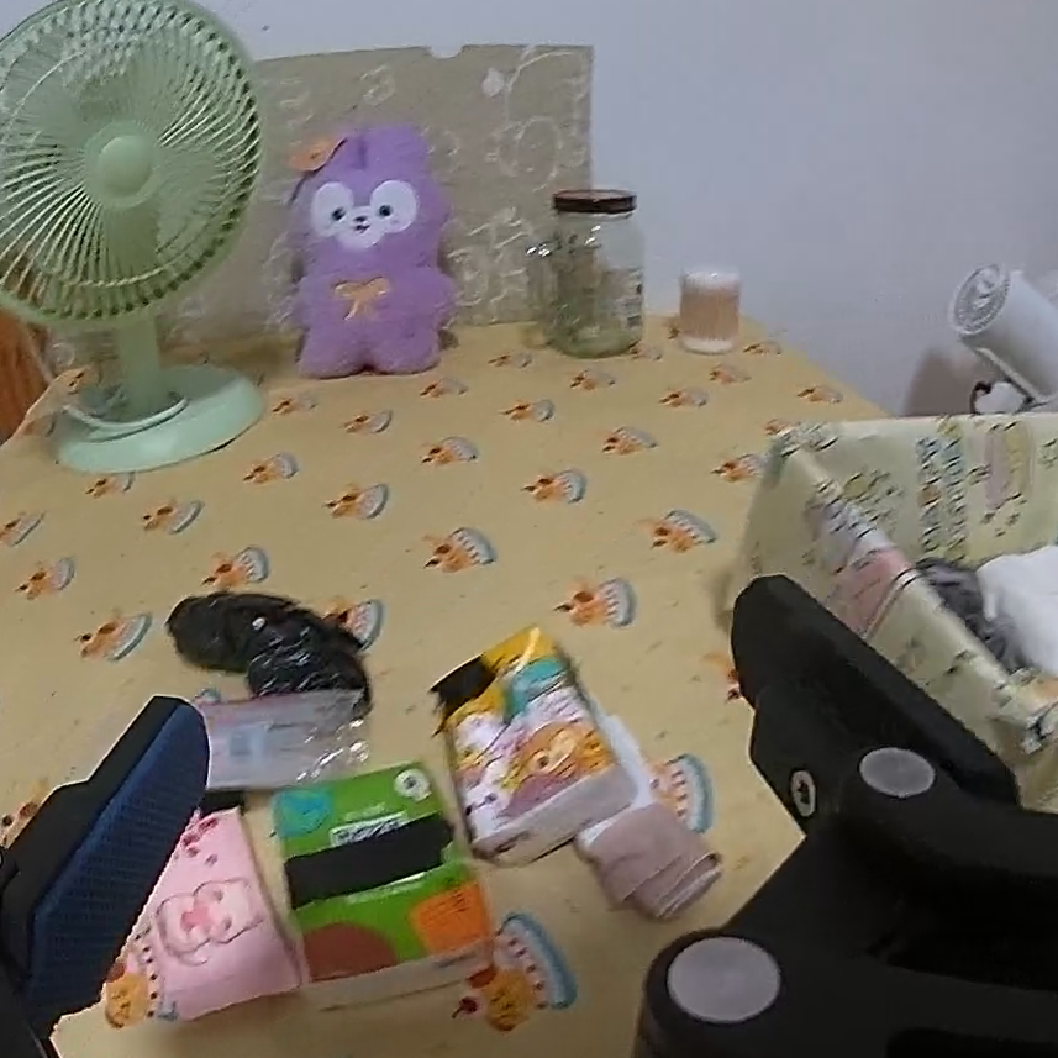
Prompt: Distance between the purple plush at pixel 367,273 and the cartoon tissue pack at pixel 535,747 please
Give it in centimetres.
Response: 46.2 cm or so.

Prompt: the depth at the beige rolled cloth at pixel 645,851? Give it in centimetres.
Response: It's roughly 21.0 cm from the lens.

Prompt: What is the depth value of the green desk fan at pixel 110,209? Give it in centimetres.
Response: Depth: 37.3 cm.

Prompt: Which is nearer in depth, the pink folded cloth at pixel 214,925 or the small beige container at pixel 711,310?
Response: The pink folded cloth is nearer.

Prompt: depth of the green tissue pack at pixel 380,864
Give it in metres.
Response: Its depth is about 0.201 m.

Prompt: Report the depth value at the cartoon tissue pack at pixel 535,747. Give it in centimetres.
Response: Maybe 22.7 cm.

